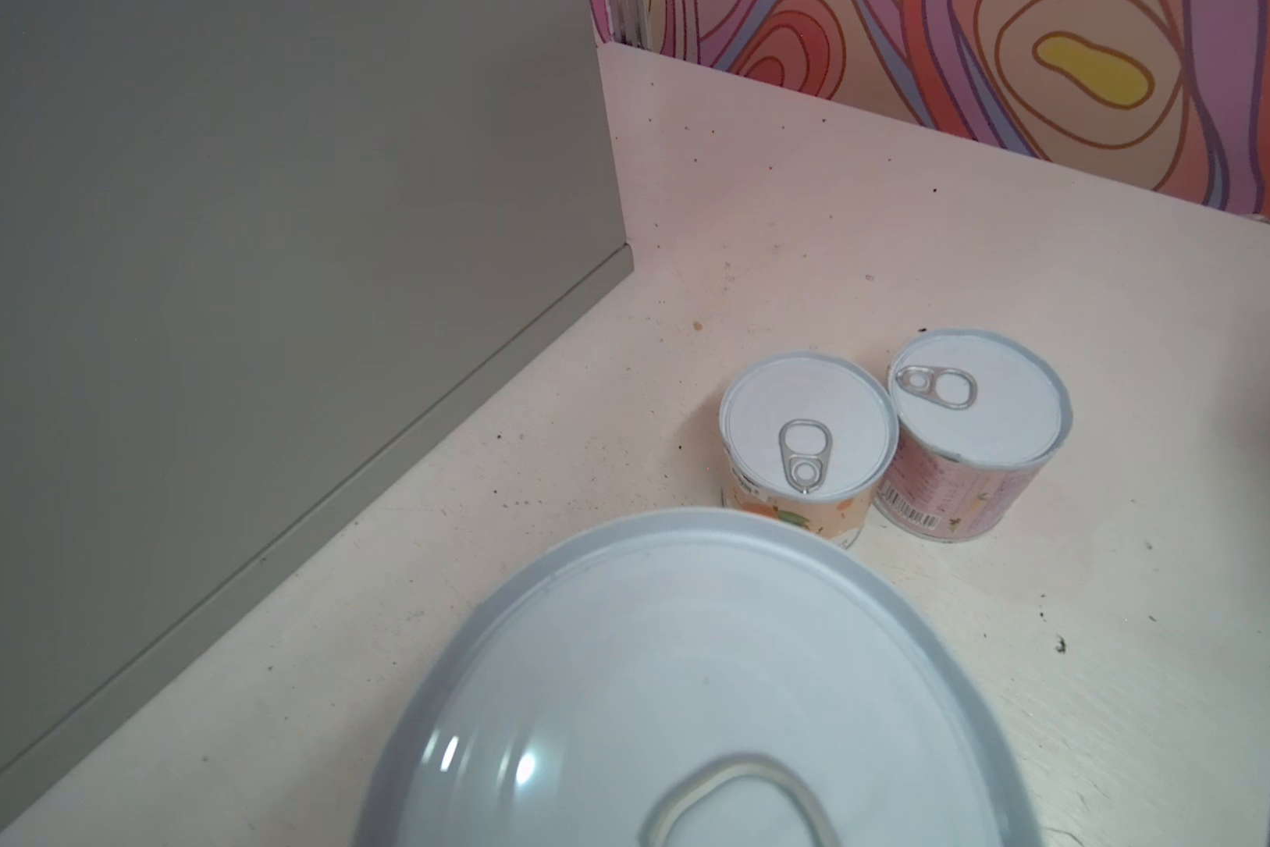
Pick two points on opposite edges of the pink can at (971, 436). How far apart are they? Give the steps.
Real span ≈ 6.1 cm
Edge pixels: (902, 430), (1060, 445)
Span in the image = sqrt((1060 - 902)^2 + (445 - 430)^2) = 159 px
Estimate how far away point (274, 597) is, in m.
0.26
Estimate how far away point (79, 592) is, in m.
0.20
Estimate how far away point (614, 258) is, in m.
0.36
